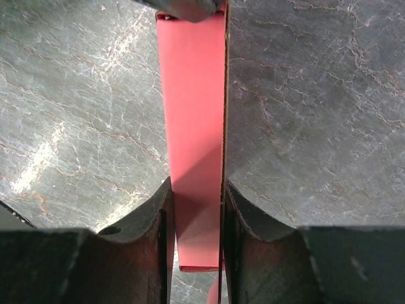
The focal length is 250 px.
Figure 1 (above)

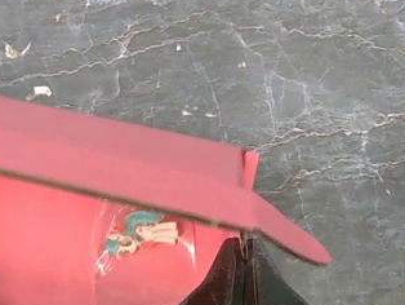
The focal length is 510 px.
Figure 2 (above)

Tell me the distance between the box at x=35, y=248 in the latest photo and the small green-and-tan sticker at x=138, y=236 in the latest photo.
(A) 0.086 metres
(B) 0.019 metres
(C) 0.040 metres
C
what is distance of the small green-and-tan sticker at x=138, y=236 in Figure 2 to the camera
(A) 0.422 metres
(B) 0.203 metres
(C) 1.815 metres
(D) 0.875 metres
B
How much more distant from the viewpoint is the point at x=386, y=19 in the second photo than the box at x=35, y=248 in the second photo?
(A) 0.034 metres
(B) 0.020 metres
A
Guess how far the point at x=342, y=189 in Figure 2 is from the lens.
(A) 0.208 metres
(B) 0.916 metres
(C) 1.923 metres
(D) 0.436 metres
A
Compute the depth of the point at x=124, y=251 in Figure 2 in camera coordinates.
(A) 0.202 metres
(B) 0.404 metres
A
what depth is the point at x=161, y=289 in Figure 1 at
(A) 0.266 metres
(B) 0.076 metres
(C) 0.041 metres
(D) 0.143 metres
B
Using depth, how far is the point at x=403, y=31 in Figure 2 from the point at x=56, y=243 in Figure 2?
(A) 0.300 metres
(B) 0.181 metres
B
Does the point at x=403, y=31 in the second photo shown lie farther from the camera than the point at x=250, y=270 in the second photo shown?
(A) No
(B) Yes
B
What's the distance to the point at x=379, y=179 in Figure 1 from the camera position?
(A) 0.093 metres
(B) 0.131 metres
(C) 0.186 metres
C
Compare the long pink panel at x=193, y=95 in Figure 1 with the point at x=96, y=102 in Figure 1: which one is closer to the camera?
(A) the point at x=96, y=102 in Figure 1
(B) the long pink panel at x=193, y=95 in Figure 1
B
